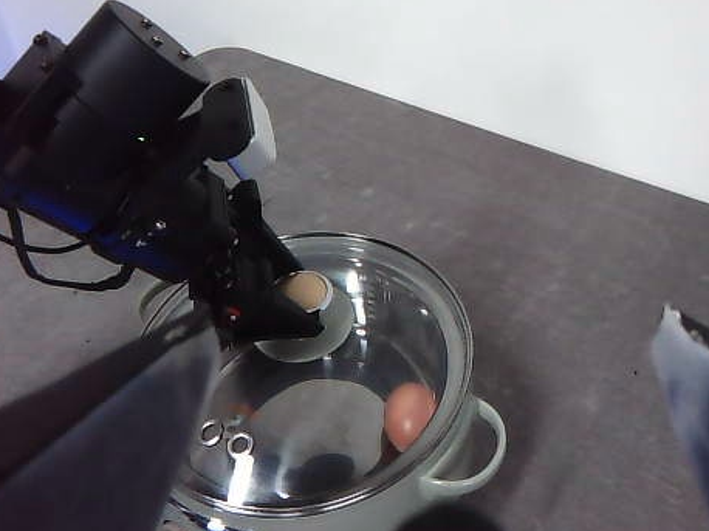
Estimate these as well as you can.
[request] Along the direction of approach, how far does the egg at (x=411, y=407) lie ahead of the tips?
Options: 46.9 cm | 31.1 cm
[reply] 31.1 cm
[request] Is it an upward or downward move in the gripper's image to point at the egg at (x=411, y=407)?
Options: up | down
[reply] down
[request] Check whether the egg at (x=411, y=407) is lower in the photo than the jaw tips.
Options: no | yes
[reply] yes
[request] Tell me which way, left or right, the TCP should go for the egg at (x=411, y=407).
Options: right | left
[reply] left
